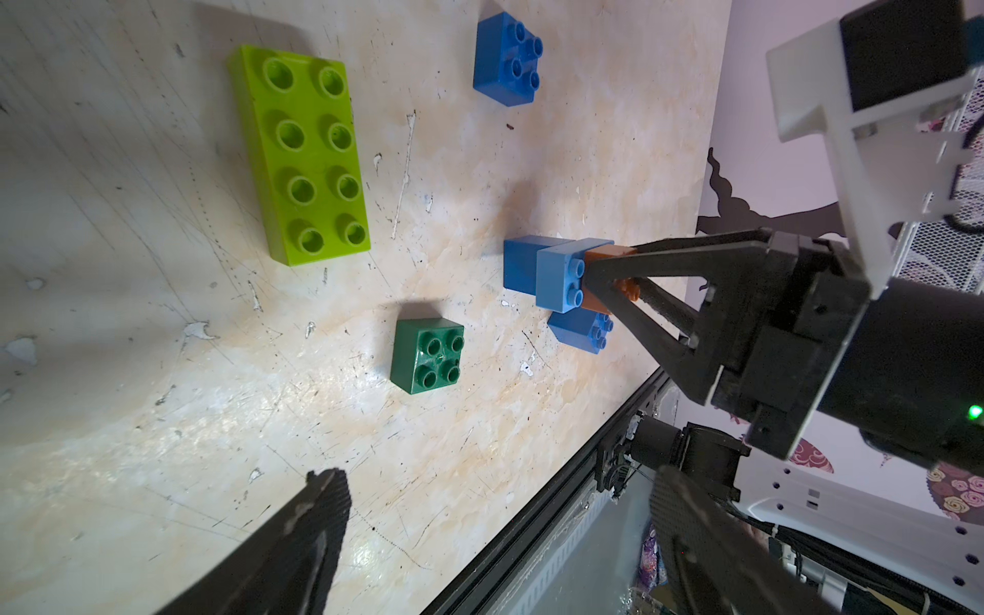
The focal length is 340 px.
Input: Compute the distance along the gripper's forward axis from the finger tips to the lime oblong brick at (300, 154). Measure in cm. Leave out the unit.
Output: 6.1
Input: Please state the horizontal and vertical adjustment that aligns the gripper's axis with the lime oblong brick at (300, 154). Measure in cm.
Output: left by 6.6, up by 7.6
